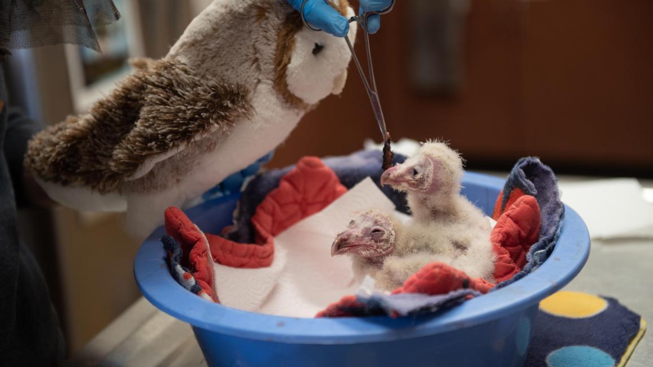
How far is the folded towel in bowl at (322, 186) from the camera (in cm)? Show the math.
Endpoints: (164, 234), (557, 232)
Actual size ≈ 29.2 cm
Size in the image = √((557 − 164)² + (234 − 232)²) = 393 px
Focal length ≈ 1520 px
Distance from the camera = focal length × actual size ÷ size in the image = 1520 × 29.2 ÷ 393 = 112.9 cm
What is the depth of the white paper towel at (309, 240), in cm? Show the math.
Endpoints: (221, 303), (395, 206)
Actual size ≈ 16.1 cm
Size in the image = √((395 − 221)² + (303 − 206)²) = 199 px
Distance from the camera = focal length × actual size ÷ size in the image = 1520 × 16.1 ÷ 199 = 123.0 cm
